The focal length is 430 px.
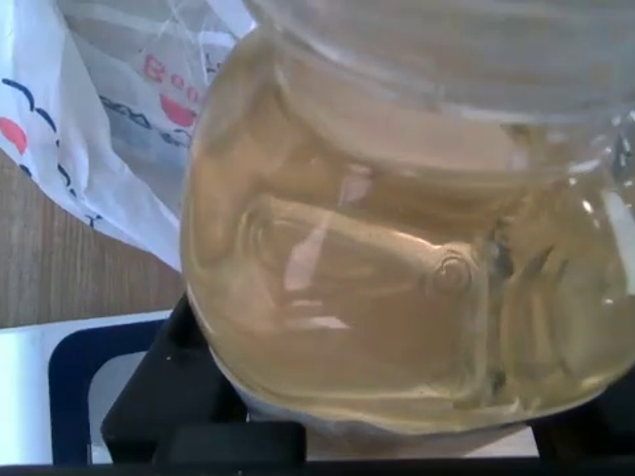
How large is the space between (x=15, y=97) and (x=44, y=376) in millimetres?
105

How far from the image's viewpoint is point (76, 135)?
189 mm

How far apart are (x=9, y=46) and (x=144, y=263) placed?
0.13 meters

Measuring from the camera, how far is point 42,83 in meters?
0.17

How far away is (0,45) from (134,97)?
0.360 ft

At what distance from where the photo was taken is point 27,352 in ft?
0.48

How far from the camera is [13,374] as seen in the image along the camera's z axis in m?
0.14

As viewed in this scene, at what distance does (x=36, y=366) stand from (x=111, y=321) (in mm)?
34

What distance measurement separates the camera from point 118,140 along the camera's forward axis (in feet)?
0.81

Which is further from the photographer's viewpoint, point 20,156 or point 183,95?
point 183,95

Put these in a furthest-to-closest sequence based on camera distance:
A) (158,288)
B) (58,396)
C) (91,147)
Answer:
(158,288), (91,147), (58,396)

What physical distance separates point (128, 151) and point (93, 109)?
0.05 meters

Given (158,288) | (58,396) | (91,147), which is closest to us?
(58,396)

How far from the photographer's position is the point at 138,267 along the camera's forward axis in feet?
0.83

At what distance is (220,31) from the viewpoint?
1.068 feet

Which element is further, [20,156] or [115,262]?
[115,262]

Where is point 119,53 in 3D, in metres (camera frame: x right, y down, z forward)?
(-0.122, -0.115, 0.269)

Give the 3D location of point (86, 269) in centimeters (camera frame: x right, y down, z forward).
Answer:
(-12.0, 1.6, 22.7)

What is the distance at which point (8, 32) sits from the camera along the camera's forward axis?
159mm

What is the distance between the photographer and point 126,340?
0.18 metres

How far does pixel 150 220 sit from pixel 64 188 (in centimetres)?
4.0

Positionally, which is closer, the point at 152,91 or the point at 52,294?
the point at 52,294

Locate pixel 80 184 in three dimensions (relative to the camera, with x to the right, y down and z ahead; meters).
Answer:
(-0.104, -0.024, 0.192)
